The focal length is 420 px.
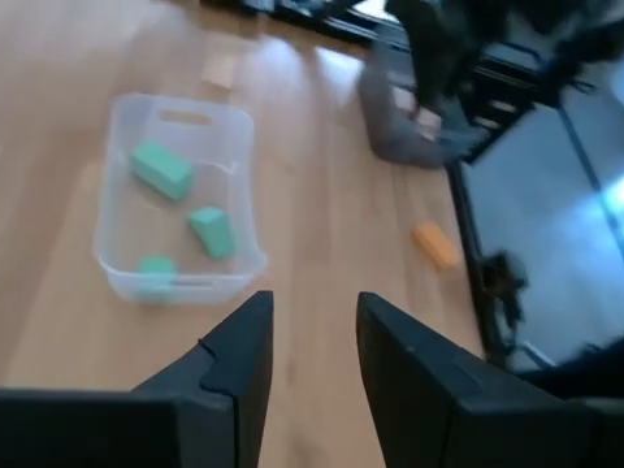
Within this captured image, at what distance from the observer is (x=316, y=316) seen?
44.6 centimetres

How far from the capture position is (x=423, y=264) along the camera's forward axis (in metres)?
0.54

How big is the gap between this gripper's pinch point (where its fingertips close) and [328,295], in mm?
359

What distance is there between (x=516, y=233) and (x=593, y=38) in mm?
1397

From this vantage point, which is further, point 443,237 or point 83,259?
point 443,237

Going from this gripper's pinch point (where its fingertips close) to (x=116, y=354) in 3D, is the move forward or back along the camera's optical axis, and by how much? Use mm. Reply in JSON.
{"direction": "forward", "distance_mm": 243}

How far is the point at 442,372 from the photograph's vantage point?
0.218 feet

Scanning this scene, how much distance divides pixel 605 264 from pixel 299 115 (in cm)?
210.6

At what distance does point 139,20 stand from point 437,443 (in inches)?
26.69

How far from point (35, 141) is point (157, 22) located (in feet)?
0.91

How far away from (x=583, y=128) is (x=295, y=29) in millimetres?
2786

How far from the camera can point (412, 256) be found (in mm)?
543

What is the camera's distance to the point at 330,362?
1.396 feet

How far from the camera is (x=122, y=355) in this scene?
354 mm

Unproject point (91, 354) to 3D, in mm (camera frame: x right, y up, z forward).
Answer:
(-189, -103, 345)

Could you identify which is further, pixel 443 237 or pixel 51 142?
pixel 443 237

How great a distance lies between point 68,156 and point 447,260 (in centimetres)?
46.0

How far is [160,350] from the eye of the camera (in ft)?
1.21

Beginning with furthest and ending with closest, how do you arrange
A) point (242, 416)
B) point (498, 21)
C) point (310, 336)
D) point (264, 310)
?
point (310, 336) > point (498, 21) > point (264, 310) > point (242, 416)

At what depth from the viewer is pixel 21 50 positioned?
0.48 meters

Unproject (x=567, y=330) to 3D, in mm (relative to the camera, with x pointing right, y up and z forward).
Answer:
(1039, -397, 1789)

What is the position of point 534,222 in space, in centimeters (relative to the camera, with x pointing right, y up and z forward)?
(106.8, 5.2, 210.6)

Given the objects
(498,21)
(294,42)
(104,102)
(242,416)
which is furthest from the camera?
(294,42)

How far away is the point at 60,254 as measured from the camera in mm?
376

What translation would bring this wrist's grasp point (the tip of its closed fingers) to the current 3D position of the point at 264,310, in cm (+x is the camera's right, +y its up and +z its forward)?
(-1.2, 0.4, -1.8)

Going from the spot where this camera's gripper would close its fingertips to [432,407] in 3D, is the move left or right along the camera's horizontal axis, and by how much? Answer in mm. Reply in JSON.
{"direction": "right", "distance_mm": 17}
